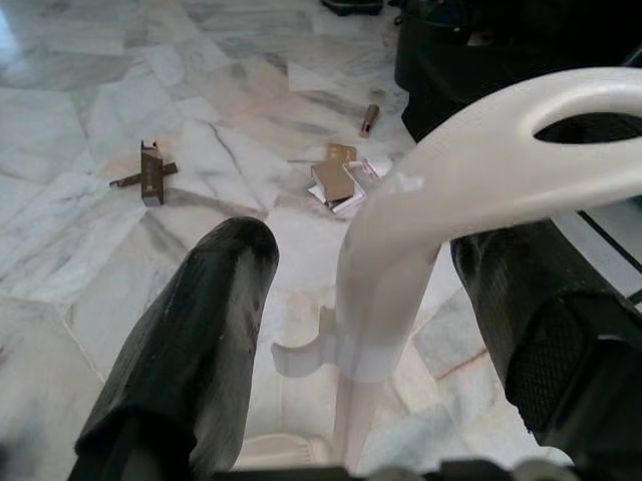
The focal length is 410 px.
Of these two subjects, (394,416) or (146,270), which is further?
(146,270)

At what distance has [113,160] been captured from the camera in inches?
46.55

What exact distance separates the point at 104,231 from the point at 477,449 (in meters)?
0.956

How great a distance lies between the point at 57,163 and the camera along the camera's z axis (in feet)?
3.824

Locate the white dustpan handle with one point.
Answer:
(402,242)

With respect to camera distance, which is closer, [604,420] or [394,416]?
[604,420]

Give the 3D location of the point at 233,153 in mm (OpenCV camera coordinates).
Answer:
(-269, -244, 1230)

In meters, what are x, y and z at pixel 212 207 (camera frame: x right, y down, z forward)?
(-0.290, -0.069, 1.073)

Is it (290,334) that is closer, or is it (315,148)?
(290,334)

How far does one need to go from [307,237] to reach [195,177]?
388 millimetres

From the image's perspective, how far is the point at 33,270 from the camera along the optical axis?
3.040 ft

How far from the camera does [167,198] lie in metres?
1.087

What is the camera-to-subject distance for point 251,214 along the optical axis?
1.057 m

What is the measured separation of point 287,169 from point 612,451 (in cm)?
113.4

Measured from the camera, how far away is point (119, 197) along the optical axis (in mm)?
1084

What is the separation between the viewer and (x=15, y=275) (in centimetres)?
91.6

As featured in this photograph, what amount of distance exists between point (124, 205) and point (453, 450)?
3.124 ft

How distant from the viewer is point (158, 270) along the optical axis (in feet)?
3.077
